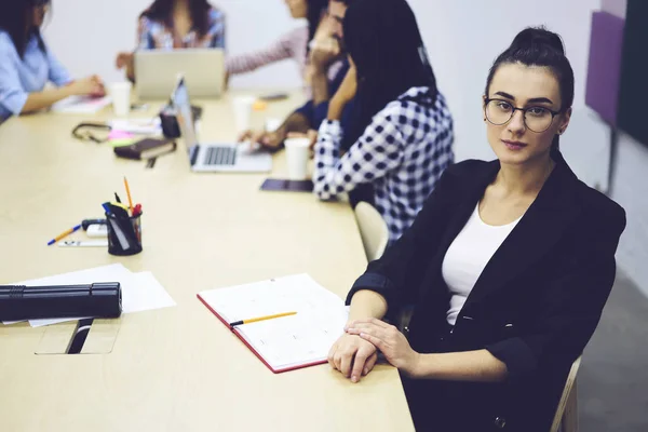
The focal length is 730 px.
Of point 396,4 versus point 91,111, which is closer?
point 396,4

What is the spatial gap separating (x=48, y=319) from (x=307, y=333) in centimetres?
53

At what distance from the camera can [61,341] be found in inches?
55.5

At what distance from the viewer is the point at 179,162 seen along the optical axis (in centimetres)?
262

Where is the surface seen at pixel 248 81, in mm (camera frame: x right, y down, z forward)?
(-564, -1011, 5488)

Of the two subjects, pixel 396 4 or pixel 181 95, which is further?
pixel 181 95

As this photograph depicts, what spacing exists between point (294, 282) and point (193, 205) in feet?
2.10

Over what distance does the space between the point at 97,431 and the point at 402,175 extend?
4.18 feet

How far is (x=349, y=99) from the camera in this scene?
2496mm

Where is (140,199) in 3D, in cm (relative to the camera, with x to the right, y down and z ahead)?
(-56, -5, 223)

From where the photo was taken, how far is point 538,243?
1.44m

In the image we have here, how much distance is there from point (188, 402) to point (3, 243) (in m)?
0.92

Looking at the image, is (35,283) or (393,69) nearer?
(35,283)

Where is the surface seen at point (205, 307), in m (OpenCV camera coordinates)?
(-0.25, 0.19, 1.55)

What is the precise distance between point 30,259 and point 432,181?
115 cm

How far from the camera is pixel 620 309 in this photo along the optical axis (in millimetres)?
3109

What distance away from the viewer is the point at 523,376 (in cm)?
134

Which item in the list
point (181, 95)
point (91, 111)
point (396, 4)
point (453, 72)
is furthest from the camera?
point (453, 72)

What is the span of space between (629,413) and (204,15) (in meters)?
2.93

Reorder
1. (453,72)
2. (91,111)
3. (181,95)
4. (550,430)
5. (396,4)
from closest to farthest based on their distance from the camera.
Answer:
(550,430), (396,4), (181,95), (91,111), (453,72)

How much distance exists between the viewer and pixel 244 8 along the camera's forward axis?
17.2 feet

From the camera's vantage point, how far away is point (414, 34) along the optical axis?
7.10ft

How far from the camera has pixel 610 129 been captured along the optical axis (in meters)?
3.53
